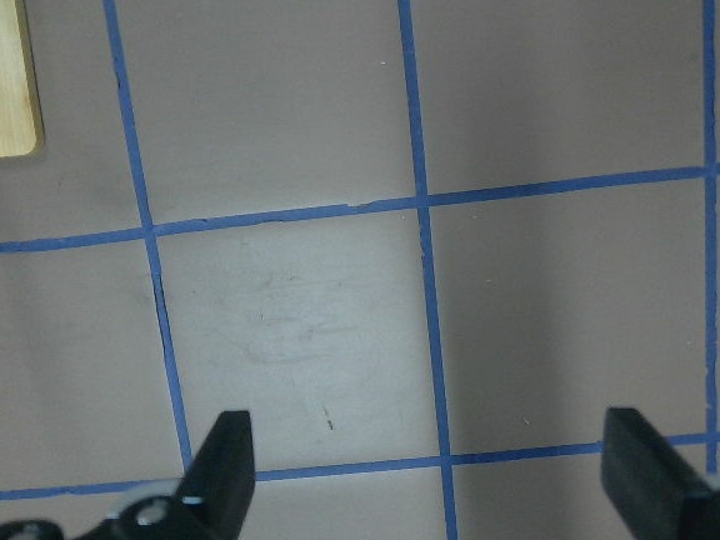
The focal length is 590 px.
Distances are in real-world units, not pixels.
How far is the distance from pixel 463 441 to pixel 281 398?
0.170m

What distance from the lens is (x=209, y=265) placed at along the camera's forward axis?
1.699ft

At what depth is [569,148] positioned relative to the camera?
48.0 centimetres

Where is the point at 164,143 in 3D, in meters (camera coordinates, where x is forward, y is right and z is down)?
(0.503, -0.165, -0.107)

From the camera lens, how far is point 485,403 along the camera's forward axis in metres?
0.522

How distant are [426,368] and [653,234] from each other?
0.225 m

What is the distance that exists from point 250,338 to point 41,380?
0.200 metres

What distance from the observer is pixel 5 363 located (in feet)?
1.793

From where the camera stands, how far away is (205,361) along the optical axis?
0.533 metres

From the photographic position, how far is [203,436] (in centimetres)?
54.5

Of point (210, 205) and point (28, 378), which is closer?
point (210, 205)

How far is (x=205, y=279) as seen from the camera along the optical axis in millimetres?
520

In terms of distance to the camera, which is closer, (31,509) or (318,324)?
(318,324)

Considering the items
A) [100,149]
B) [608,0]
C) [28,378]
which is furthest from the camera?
[28,378]

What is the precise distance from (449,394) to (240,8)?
371 mm

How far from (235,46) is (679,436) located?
51.4 centimetres

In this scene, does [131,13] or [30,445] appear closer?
[131,13]

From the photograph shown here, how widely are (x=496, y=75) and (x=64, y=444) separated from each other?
1.677 ft

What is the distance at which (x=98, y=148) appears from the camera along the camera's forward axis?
507mm

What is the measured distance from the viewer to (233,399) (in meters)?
0.537

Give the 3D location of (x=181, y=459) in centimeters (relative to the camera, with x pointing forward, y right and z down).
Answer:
(55.1, -16.6, 17.7)

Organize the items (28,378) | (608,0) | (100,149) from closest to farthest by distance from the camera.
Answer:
(608,0)
(100,149)
(28,378)

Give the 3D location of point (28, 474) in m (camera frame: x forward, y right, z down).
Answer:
(0.564, -0.315, 0.194)
